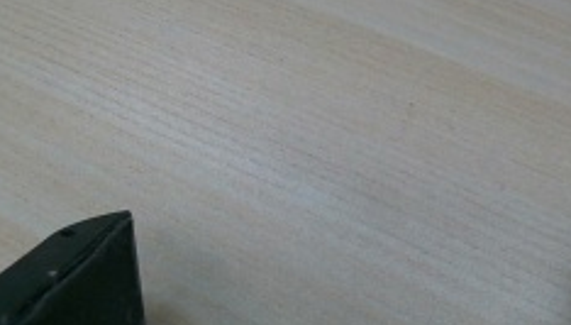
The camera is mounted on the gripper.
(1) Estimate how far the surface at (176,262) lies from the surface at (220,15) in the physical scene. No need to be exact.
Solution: 7cm
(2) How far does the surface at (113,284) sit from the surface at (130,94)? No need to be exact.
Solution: 6cm
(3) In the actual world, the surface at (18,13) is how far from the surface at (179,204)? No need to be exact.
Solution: 7cm
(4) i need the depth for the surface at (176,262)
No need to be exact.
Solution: 11cm
